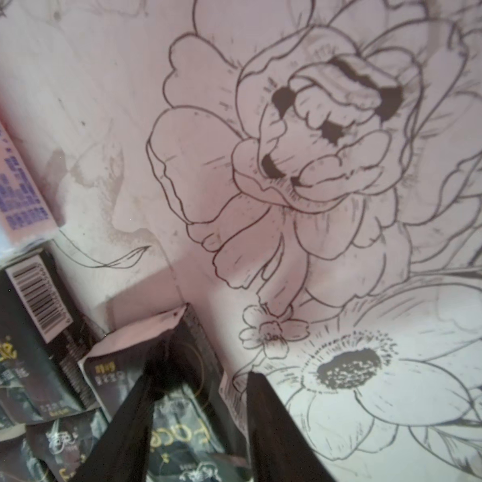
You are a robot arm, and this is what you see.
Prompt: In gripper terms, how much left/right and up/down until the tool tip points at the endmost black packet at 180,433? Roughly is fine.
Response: Left by 8mm, down by 12mm.

